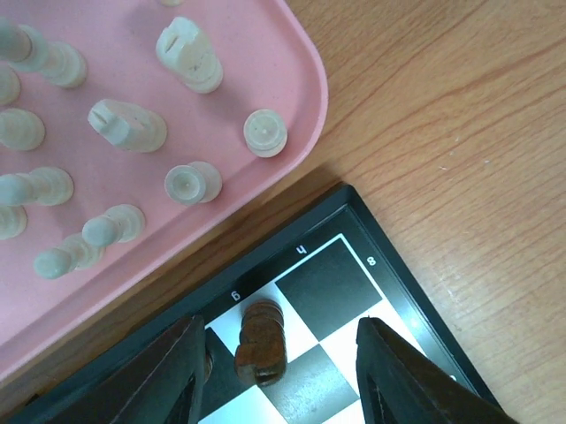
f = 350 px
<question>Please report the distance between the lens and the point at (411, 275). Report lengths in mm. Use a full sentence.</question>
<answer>The point at (411, 275) lies at roughly 139 millimeters from the camera.</answer>
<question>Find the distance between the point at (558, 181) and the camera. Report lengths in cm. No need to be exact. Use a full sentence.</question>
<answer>Seen from the camera, the point at (558, 181) lies at a depth of 15 centimeters.</answer>
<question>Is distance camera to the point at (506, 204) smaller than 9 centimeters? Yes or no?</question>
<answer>No</answer>
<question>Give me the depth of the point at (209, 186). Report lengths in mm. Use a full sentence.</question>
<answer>The camera is separated from the point at (209, 186) by 131 millimeters.</answer>
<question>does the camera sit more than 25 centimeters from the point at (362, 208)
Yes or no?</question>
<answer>No</answer>
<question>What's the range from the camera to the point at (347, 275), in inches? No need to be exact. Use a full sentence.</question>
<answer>The camera sees the point at (347, 275) at a depth of 5 inches.</answer>
